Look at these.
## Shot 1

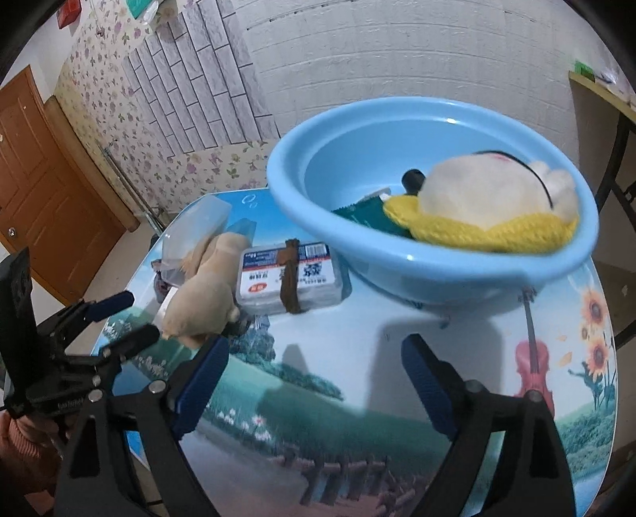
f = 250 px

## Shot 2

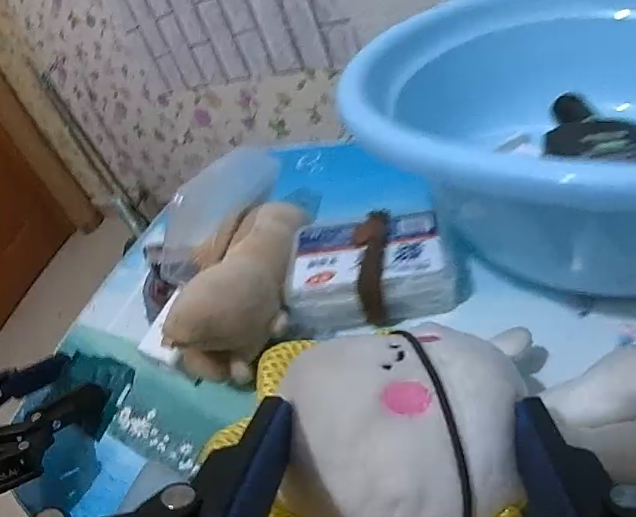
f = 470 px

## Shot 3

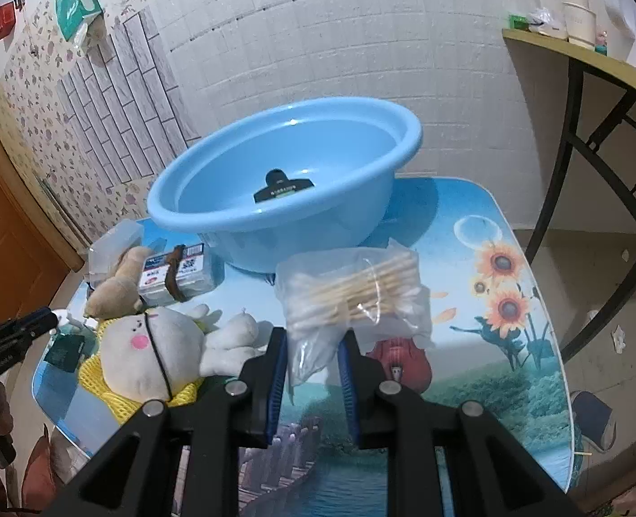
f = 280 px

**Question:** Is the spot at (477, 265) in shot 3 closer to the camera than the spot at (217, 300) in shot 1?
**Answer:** no

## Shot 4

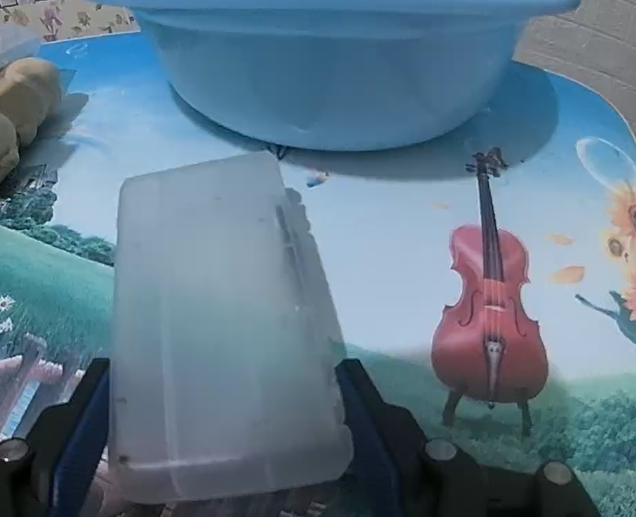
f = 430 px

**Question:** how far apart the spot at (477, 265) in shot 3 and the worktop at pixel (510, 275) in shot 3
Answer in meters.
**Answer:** approximately 0.031 m

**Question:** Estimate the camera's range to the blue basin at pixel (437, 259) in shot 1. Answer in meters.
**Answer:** approximately 0.078 m

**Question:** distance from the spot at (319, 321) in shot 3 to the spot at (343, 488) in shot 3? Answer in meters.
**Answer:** approximately 0.102 m

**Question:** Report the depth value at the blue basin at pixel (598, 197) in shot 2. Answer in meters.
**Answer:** approximately 0.098 m

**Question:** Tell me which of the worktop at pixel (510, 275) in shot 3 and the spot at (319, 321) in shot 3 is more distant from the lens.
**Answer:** the worktop at pixel (510, 275) in shot 3

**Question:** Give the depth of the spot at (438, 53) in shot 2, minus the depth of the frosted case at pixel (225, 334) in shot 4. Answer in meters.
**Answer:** 0.148 m

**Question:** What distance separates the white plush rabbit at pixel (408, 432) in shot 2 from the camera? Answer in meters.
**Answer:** approximately 0.100 m

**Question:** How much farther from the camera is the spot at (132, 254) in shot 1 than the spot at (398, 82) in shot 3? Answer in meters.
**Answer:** 0.846 m

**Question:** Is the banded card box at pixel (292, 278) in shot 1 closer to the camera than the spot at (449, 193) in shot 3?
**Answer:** yes

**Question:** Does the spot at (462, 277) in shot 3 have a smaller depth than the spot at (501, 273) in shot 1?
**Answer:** no

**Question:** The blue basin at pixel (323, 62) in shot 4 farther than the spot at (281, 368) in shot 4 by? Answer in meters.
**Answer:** approximately 0.035 m

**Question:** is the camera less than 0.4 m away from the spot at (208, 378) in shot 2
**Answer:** yes

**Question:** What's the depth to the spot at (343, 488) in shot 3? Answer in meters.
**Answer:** approximately 0.113 m

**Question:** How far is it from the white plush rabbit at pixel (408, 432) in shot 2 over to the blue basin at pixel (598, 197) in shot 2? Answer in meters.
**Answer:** approximately 0.074 m

